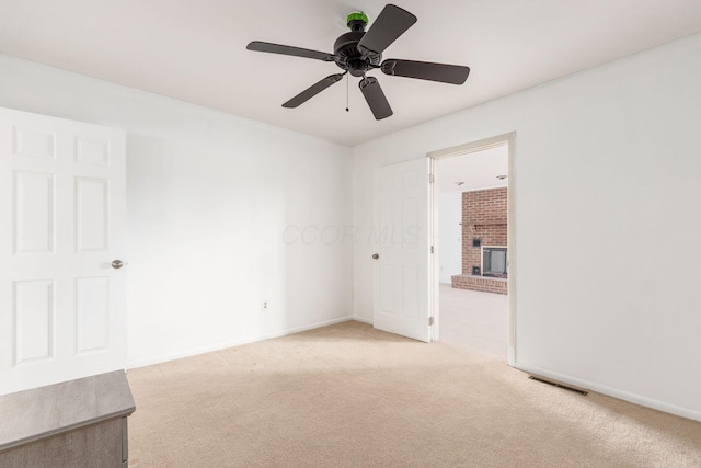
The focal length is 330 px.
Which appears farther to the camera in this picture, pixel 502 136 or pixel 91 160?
pixel 502 136

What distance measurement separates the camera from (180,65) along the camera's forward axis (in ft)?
8.26

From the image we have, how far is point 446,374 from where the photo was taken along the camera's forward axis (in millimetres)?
2855

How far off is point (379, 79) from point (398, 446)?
2600mm

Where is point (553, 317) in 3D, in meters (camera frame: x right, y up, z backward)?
(1.69, -0.69, -2.78)

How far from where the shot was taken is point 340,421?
214 centimetres

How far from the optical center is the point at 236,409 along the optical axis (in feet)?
7.47

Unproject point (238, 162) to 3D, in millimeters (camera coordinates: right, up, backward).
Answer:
(-1208, 766, -3596)

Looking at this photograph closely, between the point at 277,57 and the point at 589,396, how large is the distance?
3.34m

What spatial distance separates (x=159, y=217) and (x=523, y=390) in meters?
3.40

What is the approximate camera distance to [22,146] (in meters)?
2.29

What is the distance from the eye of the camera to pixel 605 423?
2.10 metres

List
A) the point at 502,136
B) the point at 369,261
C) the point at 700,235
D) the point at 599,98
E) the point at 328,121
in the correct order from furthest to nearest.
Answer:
the point at 369,261, the point at 328,121, the point at 502,136, the point at 599,98, the point at 700,235

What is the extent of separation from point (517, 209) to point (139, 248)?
3.39 m

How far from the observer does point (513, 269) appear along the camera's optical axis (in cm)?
302

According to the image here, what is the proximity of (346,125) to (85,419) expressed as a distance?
3.39 meters

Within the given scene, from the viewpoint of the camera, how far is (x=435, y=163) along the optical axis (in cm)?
380

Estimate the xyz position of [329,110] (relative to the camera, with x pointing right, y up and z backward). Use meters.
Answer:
(-0.21, 1.24, -3.36)

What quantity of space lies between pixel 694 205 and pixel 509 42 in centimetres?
159

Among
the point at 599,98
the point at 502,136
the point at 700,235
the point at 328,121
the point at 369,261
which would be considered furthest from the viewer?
the point at 369,261

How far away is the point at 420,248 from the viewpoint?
380 cm

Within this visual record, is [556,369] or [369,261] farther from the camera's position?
[369,261]

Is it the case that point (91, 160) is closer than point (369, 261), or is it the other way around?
point (91, 160)
